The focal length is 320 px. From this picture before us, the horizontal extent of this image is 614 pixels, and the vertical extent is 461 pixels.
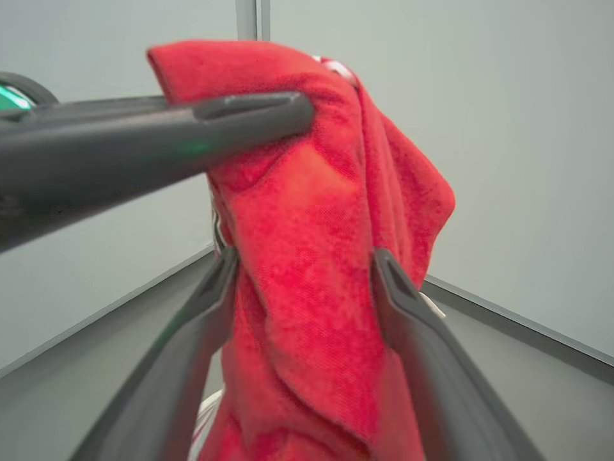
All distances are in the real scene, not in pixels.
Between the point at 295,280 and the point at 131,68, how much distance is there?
545 millimetres

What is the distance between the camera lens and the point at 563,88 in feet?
1.502

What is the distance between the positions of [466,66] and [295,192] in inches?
22.10

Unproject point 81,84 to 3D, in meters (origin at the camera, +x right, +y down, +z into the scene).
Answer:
(-0.325, -0.211, 0.429)

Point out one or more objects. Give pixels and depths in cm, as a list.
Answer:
- red fabric (307,255): 8.8 cm

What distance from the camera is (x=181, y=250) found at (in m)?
0.714

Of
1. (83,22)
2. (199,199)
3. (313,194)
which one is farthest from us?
(199,199)

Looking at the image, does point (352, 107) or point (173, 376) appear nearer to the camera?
point (173, 376)

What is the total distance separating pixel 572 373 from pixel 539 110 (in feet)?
1.732

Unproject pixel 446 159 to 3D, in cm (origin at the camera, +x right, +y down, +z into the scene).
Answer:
(26.1, -13.2, 59.5)

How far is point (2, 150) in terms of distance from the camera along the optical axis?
0.058 metres

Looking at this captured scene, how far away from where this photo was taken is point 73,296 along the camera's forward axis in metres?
0.544

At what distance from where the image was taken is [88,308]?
57.9 cm

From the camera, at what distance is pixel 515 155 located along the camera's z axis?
0.529 metres

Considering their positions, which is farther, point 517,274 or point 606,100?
point 517,274

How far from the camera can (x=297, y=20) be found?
642mm

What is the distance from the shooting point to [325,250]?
9.1 cm

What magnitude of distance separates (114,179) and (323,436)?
0.090 meters
